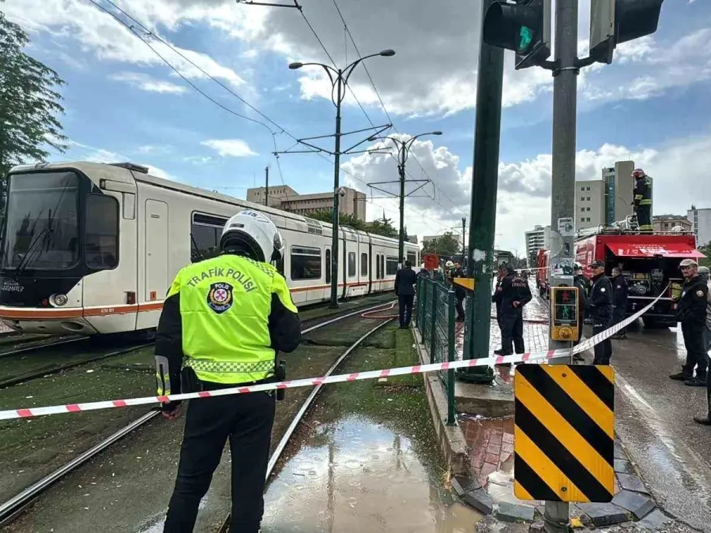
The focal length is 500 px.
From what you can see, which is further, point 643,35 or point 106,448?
point 106,448

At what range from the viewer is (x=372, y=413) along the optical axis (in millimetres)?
5548

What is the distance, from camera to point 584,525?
3138mm

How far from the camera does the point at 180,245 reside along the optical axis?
373 inches

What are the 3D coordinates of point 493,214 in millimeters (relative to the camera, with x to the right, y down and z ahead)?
(1553, -585, 5635)

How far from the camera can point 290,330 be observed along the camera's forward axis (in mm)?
2530

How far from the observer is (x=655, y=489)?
12.1 ft

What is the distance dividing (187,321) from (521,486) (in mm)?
2068

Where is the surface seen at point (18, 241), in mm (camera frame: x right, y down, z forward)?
(-5141, -385, 7796)

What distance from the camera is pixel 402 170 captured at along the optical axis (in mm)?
23431

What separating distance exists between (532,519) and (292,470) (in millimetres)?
1836

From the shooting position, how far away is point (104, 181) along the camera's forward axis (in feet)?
25.7

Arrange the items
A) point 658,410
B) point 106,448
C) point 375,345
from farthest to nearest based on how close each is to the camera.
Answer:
point 375,345 > point 658,410 > point 106,448

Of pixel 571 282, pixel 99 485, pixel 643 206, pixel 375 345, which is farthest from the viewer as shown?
pixel 643 206

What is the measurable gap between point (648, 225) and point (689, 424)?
29.5 feet

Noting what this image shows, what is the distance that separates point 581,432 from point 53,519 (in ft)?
10.8

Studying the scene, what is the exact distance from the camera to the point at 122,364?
25.0ft

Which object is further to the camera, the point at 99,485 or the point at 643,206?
the point at 643,206

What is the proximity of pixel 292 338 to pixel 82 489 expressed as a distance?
238 cm

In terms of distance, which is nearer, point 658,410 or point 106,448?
point 106,448

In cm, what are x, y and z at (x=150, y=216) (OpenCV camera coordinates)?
(-349, -85, 865)

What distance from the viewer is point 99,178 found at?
7.80m

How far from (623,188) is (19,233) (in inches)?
1115
